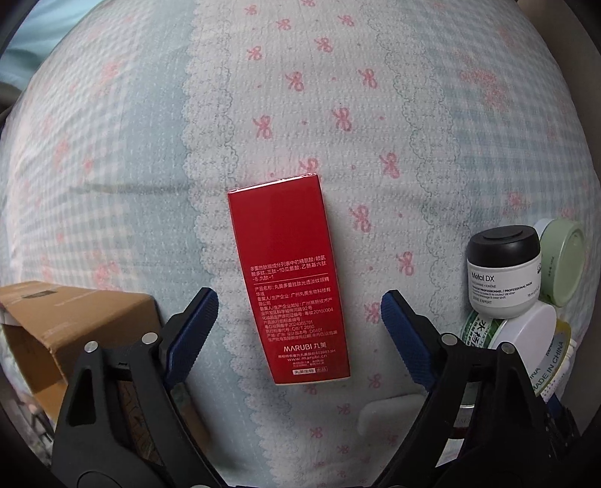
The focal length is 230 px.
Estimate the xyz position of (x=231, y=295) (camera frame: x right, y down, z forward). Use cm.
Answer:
(-4.4, 3.4, 14.3)

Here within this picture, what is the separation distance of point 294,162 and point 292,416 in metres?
0.192

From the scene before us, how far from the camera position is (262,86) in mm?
123

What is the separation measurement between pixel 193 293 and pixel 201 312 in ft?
0.204

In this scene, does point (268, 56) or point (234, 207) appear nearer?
point (234, 207)

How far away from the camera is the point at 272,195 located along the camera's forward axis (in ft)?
0.307

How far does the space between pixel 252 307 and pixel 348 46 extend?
0.174 metres

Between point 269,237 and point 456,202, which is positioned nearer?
point 269,237

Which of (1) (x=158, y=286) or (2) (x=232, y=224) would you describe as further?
(1) (x=158, y=286)

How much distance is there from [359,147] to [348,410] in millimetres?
194

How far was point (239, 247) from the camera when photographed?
0.322 ft

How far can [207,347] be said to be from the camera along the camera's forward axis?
0.149 m

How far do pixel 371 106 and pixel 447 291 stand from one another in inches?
5.12

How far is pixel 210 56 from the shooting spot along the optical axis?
0.121 metres

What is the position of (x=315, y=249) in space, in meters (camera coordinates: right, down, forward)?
(0.006, 0.002, 0.096)

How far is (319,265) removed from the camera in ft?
0.316

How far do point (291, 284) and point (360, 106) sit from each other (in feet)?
0.363

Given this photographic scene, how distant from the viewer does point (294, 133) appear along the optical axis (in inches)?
4.95

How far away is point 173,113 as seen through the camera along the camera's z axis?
0.128 m

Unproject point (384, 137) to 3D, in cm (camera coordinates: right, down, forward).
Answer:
(5.1, -6.3, 12.2)

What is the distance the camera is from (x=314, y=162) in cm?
12.8
